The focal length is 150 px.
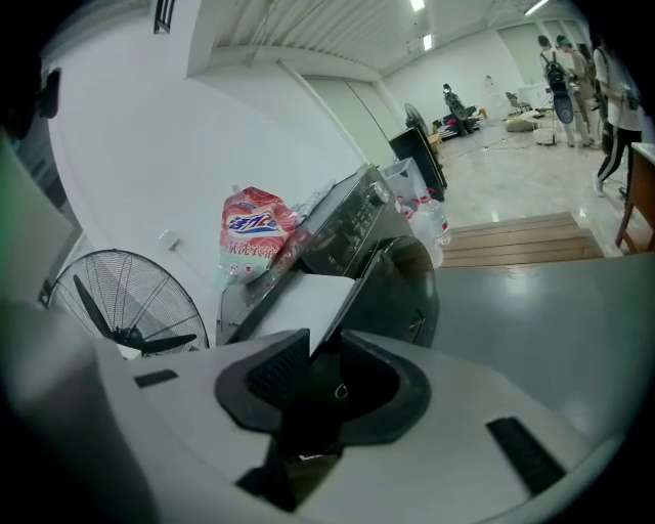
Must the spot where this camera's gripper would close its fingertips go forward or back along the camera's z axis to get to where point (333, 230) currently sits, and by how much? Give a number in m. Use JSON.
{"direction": "forward", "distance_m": 0.189}

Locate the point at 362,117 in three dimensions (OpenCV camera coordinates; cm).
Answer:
(67.1, -261.6, 227.1)

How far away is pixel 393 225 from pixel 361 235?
164 millimetres

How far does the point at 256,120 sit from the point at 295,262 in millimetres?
1402

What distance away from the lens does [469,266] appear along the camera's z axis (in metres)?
0.853

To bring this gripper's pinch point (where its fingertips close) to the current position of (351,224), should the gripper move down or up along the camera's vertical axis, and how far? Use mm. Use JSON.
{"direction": "up", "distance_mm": 122}

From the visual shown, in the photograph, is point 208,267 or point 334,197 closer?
point 334,197

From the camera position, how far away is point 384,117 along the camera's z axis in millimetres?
2843

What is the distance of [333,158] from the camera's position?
1.432 metres

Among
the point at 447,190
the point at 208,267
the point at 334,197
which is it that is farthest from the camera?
the point at 447,190

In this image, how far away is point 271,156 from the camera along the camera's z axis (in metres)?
1.028

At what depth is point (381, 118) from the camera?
273.5cm

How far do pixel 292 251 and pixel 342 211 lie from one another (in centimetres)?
13.2

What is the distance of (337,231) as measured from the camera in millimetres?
300

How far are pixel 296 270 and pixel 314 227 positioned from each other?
100 mm

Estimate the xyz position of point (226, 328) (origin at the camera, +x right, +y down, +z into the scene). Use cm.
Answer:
(-18.5, 13.2, 24.1)

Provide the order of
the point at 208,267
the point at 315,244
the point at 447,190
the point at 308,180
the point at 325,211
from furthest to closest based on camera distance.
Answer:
the point at 447,190 → the point at 308,180 → the point at 208,267 → the point at 325,211 → the point at 315,244

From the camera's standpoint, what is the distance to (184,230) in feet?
2.244

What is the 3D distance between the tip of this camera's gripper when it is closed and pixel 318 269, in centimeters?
16.8

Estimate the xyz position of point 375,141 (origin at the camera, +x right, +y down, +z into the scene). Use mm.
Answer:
(892, -2135, 2411)

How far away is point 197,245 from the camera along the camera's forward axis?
28.66 inches

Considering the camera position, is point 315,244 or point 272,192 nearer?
point 315,244

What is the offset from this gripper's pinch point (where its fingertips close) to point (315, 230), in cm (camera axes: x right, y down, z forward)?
(-1.5, -10.3, 18.6)

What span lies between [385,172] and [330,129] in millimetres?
835

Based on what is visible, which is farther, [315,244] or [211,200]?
[211,200]

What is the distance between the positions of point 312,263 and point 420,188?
66.58 inches

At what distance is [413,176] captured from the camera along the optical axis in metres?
1.360
